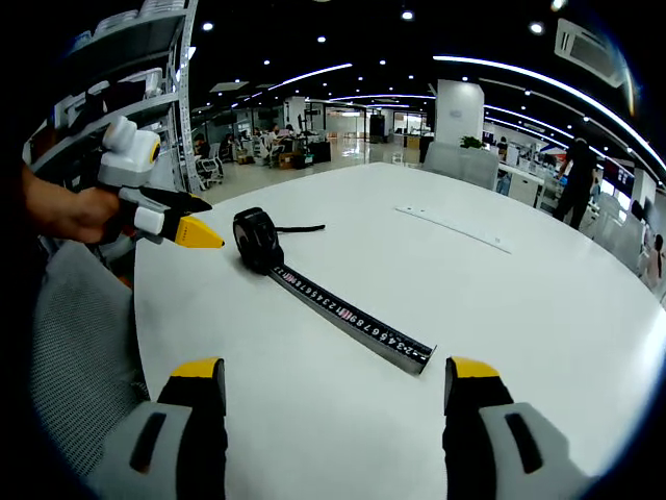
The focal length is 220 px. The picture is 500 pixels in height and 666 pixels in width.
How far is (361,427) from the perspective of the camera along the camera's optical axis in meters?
0.14

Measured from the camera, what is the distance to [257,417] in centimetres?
14.3

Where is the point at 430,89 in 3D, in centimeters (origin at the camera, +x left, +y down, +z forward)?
(-254.9, -458.7, 431.3)

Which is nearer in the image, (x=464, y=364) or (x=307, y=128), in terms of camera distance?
(x=464, y=364)

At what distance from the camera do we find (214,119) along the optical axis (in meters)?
4.62

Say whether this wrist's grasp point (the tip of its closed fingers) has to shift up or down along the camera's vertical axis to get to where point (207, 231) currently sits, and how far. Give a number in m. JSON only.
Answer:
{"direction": "up", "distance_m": 0.086}

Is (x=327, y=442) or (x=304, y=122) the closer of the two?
(x=327, y=442)

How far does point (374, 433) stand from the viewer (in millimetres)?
134

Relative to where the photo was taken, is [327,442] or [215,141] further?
[215,141]

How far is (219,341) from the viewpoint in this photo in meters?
0.21

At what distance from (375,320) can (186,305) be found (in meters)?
0.25

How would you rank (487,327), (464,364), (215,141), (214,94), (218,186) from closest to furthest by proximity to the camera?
1. (464,364)
2. (487,327)
3. (218,186)
4. (214,94)
5. (215,141)

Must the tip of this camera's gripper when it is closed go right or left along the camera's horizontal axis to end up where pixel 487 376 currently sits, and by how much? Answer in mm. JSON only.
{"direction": "right", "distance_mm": 65}

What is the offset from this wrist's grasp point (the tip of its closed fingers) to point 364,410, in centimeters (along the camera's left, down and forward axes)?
(-1.9, 6.8, 2.7)

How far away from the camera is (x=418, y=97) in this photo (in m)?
4.66

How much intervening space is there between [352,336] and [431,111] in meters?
6.46

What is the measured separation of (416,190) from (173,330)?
2.390ft

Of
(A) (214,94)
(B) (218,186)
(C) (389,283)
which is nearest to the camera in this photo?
(C) (389,283)

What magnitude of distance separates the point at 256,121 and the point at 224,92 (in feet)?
4.56

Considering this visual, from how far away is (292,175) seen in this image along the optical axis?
3.88 metres

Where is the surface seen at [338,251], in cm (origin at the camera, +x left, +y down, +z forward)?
(-0.3, -0.9, 35.8)

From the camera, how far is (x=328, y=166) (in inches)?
169.61

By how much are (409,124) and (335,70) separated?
97.25 inches

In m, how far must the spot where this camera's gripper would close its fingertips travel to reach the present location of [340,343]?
0.09

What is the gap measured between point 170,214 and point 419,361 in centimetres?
27.1

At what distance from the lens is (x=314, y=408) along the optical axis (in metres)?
0.15

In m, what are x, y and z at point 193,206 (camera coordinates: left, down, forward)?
(0.214, -0.075, 0.271)
